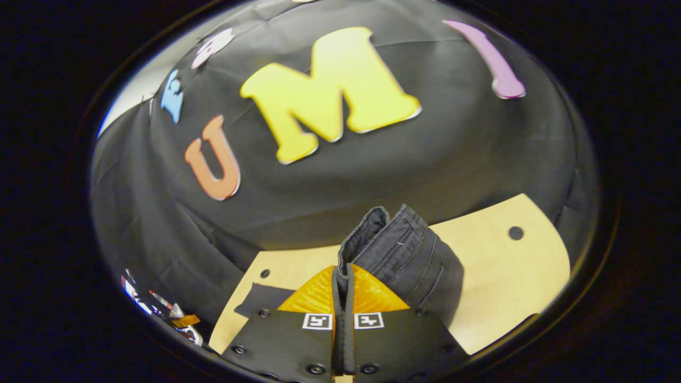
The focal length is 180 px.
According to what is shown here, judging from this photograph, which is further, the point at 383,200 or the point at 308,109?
the point at 383,200

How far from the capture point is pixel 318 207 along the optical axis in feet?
1.486

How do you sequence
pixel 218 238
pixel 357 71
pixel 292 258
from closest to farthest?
1. pixel 357 71
2. pixel 292 258
3. pixel 218 238

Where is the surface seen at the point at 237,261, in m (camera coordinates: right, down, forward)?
(-0.596, 0.433, 0.784)

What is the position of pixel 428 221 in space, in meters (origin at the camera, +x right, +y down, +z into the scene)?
(0.252, 0.083, 0.441)

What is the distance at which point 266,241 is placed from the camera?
606 millimetres

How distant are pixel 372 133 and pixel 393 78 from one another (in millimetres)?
146

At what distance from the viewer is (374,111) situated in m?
0.296

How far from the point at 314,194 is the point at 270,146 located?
0.589ft

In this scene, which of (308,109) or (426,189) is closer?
(308,109)

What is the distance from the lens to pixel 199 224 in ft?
2.140

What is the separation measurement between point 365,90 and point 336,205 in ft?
1.038

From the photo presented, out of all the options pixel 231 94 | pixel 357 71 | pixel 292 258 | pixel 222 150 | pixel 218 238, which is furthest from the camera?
pixel 218 238

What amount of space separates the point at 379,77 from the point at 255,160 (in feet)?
1.230

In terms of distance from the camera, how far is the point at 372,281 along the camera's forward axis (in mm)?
107

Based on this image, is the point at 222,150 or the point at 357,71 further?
the point at 222,150

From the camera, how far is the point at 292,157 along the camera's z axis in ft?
1.261

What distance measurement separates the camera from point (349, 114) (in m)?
0.309

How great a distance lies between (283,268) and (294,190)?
1.138 ft

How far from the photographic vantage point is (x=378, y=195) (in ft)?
1.313

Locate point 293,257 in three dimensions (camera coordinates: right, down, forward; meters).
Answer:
(-0.176, 0.261, 0.586)

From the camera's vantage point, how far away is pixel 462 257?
0.309m

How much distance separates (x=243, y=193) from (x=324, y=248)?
34.1cm
